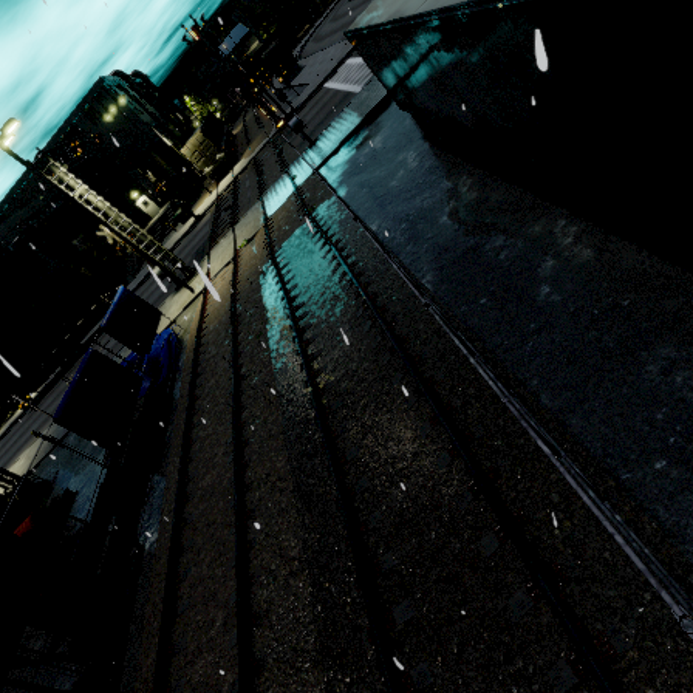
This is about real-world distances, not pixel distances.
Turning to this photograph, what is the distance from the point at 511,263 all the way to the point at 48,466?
26.5m

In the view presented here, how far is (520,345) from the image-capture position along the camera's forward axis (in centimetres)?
784

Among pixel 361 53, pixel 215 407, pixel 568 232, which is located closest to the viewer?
pixel 568 232

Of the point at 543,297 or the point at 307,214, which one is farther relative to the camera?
the point at 307,214

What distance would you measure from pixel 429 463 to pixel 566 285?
375 centimetres

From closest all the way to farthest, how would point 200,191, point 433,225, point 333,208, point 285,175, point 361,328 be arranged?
point 361,328, point 433,225, point 333,208, point 285,175, point 200,191

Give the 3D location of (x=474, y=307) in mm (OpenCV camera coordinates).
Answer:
(2435, -749, 9284)

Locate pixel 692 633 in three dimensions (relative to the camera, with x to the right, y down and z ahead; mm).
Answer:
(1730, 1432, 2314)

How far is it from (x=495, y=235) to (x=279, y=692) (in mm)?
8990

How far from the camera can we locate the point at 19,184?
70398mm

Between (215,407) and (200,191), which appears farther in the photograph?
(200,191)

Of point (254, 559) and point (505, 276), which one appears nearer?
point (254, 559)

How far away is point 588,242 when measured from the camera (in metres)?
8.28

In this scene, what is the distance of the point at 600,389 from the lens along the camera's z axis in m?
6.40

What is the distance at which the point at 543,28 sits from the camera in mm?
5472

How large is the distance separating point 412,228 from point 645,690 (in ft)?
35.2

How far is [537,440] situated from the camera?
12.1 feet

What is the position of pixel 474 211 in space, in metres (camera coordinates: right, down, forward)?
(3.05, -3.21, 11.71)

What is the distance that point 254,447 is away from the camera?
1128 cm

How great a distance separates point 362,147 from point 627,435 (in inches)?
727

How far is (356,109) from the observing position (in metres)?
25.4

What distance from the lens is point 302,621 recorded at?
23.5ft

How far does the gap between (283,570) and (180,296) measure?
75.0ft
